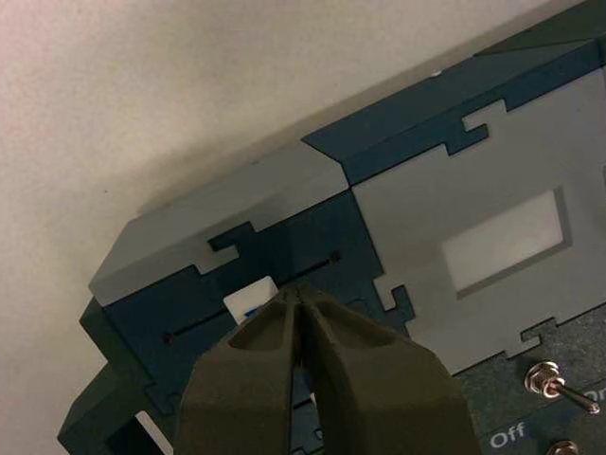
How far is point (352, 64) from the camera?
0.713 ft

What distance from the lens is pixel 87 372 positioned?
0.239 m

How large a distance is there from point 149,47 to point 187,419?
184mm

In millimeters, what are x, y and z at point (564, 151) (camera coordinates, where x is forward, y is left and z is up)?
(160, -97, 28)

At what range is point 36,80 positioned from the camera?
0.188 metres

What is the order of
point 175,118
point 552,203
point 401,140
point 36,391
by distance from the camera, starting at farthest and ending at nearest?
point 36,391 → point 175,118 → point 552,203 → point 401,140

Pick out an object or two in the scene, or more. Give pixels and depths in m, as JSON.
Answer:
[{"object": "top slider", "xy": [251, 298], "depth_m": 0.148}]

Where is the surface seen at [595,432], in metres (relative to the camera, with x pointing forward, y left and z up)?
(0.214, -0.145, -0.102)

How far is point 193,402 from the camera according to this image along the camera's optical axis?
0.227ft

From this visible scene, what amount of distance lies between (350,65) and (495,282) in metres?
0.127

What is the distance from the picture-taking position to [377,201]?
15.0 centimetres

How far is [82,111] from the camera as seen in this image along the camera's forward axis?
0.197 meters

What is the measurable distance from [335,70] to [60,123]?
14.3cm

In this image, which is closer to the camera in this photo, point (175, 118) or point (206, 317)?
point (206, 317)

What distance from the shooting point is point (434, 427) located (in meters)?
0.071

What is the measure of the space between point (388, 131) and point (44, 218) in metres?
0.180

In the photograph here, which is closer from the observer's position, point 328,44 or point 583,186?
point 583,186

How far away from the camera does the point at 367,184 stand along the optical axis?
0.484 ft
